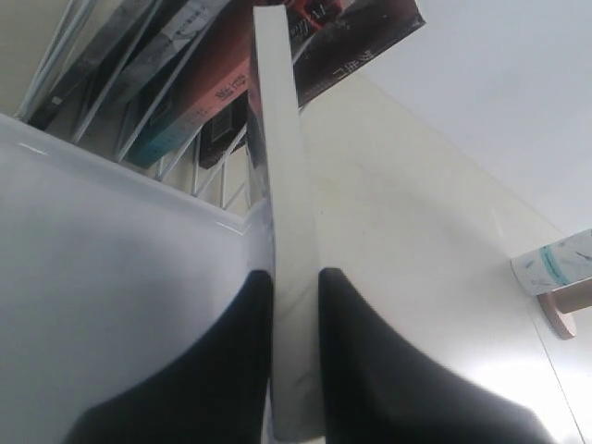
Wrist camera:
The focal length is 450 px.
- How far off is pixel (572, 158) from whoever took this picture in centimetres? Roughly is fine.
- 112 cm
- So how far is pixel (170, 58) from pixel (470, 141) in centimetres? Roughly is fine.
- 83 cm
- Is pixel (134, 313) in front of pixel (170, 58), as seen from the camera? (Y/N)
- Y
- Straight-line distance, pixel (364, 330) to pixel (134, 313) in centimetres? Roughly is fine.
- 23 cm
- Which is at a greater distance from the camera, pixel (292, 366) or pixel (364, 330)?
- pixel (292, 366)
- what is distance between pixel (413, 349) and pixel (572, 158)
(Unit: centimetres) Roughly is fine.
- 124 cm
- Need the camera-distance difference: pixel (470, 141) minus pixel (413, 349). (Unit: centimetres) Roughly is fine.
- 93 cm
